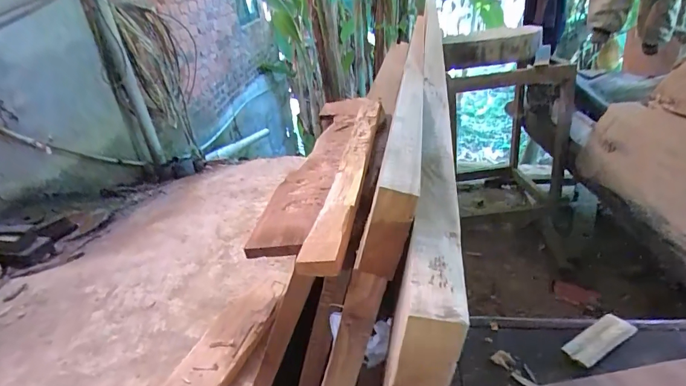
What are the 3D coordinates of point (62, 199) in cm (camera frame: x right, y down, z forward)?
(-156.4, 3.9, 223.4)

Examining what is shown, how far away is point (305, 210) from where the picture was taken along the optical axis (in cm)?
53.2

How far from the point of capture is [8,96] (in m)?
2.20

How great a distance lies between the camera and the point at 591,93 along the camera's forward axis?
5.340ft

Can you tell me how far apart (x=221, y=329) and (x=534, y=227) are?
1214 mm

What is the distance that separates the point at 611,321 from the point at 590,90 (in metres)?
1.56

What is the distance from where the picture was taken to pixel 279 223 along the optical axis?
516 mm

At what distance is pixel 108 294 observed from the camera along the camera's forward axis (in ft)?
4.95

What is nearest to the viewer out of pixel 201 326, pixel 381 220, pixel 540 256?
pixel 381 220

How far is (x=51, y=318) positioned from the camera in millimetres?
1493

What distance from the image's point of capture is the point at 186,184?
8.070ft

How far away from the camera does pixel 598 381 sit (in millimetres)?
284

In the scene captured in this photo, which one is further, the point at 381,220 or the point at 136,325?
the point at 136,325

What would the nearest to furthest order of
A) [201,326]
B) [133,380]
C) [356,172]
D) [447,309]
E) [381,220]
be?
[447,309] < [381,220] < [356,172] < [133,380] < [201,326]

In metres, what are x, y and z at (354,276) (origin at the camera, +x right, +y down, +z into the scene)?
(0.010, 0.077, 0.371)

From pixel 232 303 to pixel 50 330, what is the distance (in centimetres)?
69.5

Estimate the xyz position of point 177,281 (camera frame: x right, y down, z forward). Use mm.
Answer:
(-629, 335, 1519)

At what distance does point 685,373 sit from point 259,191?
2137mm

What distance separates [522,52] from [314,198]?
1370 mm

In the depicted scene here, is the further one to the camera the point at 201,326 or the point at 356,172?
the point at 201,326

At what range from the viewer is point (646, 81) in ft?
5.03

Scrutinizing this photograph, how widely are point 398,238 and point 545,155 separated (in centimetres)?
267.9
